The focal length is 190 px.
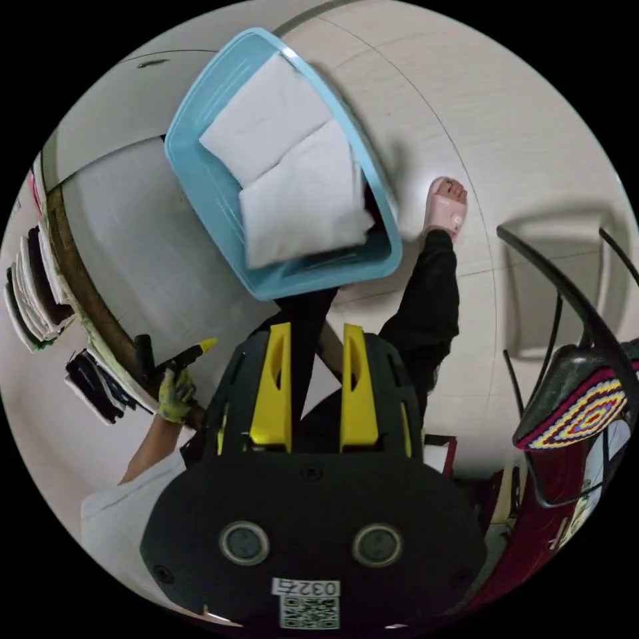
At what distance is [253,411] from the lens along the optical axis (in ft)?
0.217

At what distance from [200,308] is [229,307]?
0.099 metres

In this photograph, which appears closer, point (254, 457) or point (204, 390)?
point (254, 457)

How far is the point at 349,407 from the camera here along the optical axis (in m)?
0.068

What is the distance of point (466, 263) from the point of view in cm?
42.4

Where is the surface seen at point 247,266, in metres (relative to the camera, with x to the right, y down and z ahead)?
(-0.178, -0.151, 0.457)

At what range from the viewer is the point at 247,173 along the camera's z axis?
35.6 cm

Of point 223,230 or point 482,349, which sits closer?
point 223,230

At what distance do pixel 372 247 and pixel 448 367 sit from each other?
0.689 meters

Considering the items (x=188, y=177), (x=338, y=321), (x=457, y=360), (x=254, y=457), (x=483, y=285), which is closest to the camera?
(x=254, y=457)

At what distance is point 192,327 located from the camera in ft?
1.561

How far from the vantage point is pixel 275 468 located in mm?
45

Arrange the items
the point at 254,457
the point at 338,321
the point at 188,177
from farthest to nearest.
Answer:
the point at 338,321 > the point at 188,177 > the point at 254,457

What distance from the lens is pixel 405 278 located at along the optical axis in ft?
1.908

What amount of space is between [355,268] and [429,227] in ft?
0.926

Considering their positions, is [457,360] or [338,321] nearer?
[457,360]

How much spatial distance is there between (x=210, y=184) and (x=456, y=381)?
46.31 inches

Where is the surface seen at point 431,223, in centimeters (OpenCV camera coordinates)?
(28.7, -25.1, 37.9)

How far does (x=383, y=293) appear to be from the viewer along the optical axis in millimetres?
666

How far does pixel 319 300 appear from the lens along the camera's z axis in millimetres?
606

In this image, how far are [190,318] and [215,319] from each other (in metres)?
0.081

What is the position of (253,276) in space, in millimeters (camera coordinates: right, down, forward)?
(-168, -130, 479)

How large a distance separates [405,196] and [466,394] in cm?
94.0
